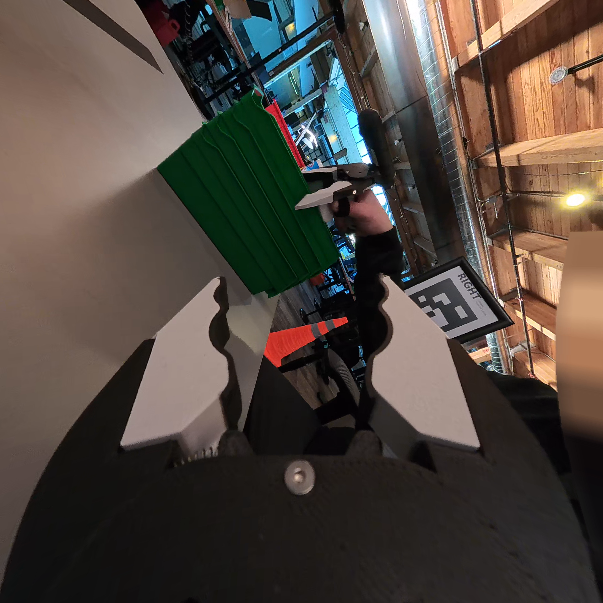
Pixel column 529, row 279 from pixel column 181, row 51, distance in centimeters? approximately 612 centimeters
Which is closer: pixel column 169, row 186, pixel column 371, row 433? pixel column 371, row 433
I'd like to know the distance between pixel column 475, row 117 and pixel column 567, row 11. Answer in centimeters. approximately 127 centimeters
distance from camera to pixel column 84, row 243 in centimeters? approximately 23 centimeters
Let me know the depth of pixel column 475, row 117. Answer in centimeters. approximately 348 centimeters
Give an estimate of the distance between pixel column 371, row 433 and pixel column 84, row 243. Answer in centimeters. approximately 28 centimeters
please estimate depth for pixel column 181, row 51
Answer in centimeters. approximately 325 centimeters
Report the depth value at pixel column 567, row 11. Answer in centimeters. approximately 221 centimeters
